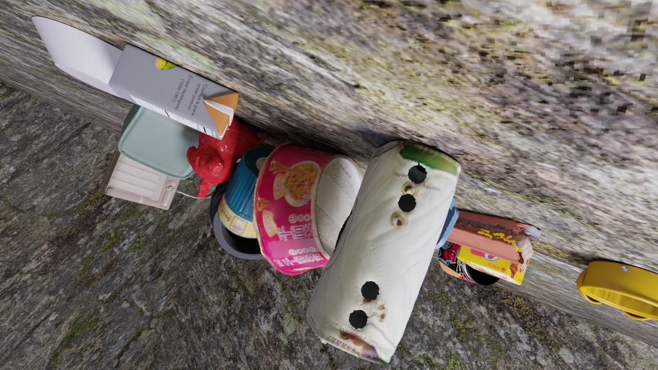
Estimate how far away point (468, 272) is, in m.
0.85
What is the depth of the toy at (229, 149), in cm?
67.5
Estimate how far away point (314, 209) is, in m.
0.57
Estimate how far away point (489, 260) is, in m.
0.72
